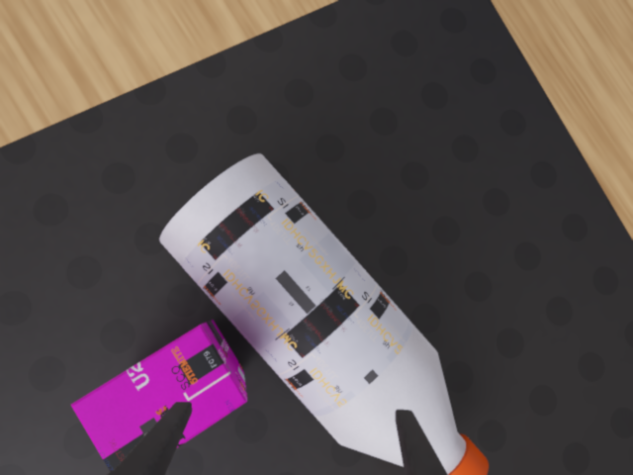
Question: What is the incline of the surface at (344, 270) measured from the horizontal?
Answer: Approx. 39°.

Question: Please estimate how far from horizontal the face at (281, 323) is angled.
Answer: Approx. 31°.

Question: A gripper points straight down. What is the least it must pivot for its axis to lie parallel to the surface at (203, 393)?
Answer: Approx. 90°.

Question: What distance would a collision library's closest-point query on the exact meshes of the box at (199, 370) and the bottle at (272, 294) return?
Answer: Approx. 7 millimeters.

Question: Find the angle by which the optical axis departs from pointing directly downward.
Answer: Approx. 12°.

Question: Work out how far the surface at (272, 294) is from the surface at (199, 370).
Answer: Approx. 48 millimeters.

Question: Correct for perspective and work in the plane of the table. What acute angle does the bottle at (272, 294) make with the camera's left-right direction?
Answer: Approx. 48°.

